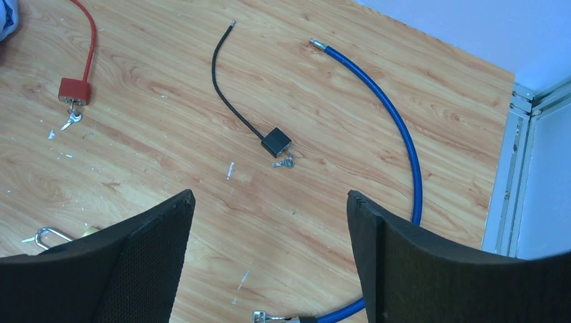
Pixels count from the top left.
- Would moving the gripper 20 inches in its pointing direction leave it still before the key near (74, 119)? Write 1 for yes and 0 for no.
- 0
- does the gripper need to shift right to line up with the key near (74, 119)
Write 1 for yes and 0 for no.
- 0
